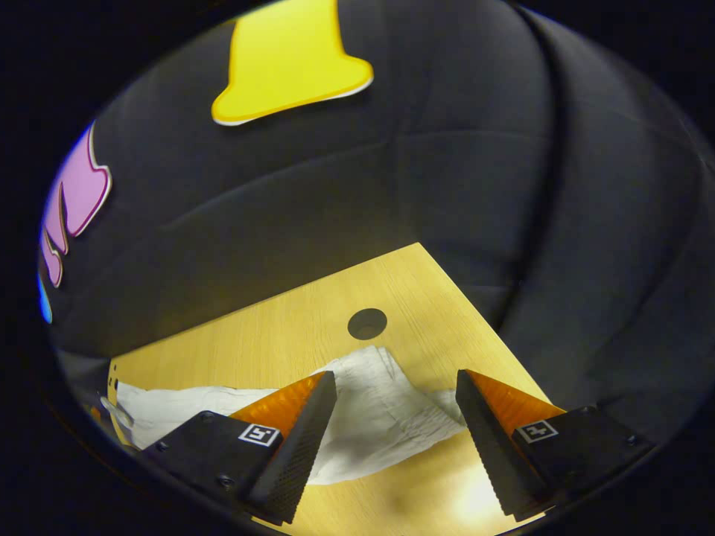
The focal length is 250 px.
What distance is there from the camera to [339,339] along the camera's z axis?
323 mm

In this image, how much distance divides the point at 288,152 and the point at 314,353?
0.966ft

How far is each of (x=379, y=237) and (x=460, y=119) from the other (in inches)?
9.46

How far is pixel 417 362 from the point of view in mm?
263

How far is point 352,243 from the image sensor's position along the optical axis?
373 millimetres

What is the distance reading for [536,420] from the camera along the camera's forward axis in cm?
6.0

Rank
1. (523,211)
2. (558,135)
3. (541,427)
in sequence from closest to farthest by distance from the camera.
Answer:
(541,427) < (558,135) < (523,211)

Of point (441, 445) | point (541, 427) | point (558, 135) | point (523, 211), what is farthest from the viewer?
point (523, 211)

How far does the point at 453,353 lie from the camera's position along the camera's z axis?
258mm

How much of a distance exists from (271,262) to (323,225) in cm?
10.7

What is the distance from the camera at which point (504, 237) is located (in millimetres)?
385

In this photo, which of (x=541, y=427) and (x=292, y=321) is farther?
(x=292, y=321)

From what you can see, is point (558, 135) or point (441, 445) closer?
point (441, 445)

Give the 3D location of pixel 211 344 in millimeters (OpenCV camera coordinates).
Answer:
(-289, 162, 380)

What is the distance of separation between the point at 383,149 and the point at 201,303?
1.382ft

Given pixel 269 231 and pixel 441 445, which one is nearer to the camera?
pixel 441 445

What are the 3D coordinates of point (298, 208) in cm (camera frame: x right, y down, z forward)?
(-7.7, -8.5, 29.1)

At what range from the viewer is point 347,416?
20.7cm

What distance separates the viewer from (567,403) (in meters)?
0.291

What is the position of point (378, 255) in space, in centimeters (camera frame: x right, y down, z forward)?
(3.7, -2.4, 41.6)

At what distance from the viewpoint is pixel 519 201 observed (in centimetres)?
33.9

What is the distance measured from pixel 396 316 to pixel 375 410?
0.153 metres

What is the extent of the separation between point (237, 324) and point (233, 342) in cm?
4.2
